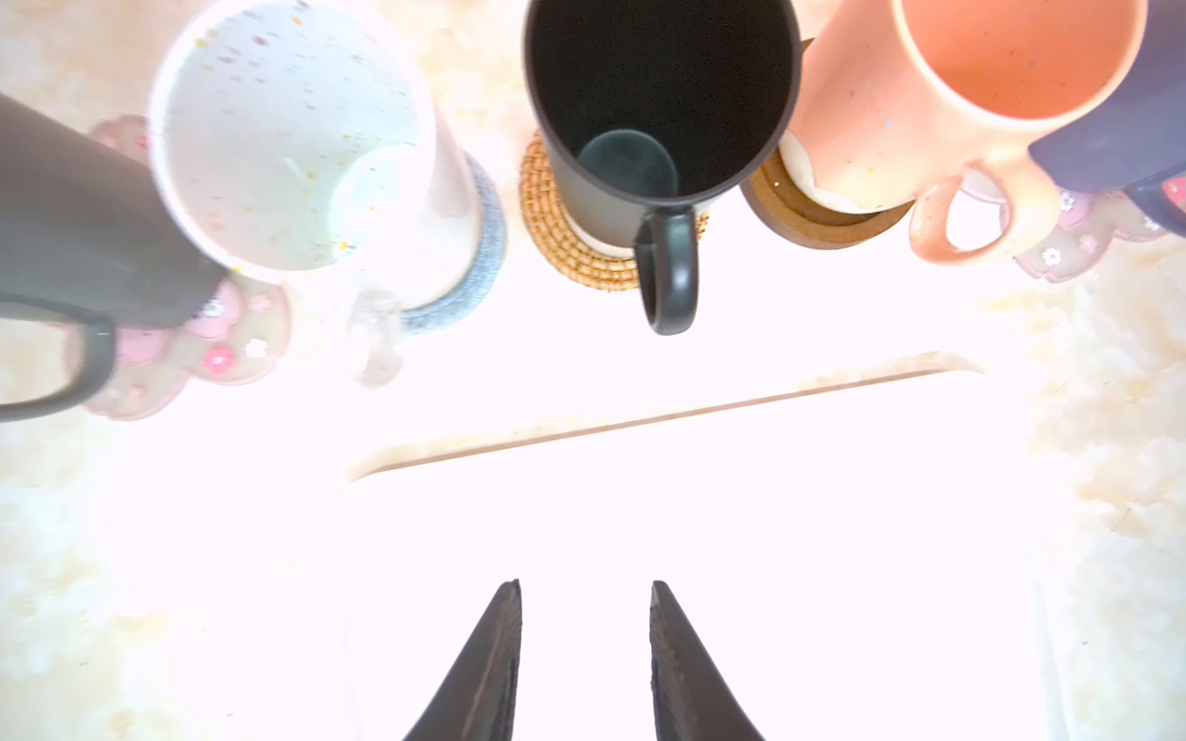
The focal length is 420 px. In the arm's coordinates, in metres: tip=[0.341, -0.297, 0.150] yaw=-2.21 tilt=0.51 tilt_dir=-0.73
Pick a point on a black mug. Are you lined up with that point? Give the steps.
Black mug: pixel (648, 168)
Spot straight below the gripper: (574, 471)
Offset right in the picture ≈ 0.041 m
Offset up in the picture ≈ 0.155 m
Picture right, in the arm's axes = (cos(yaw), sin(yaw)) = (cos(-2.21), sin(-2.21)) = (-0.597, -0.803)
Picture up, in the arm's axes = (-sin(yaw), cos(yaw)) = (0.803, -0.597)
Move = offset right × picture right + offset up × picture up = 0.041 × (-0.597, -0.803) + 0.155 × (0.803, -0.597) = (0.100, -0.125) m
Target = tip + move = (0.341, -0.297) + (0.100, -0.125) = (0.441, -0.422) m
Length of the move = √(0.100² + (-0.125)²) = 0.160 m
Lined up (within 0.02 m)? 0.160 ≥ 0.02, so no
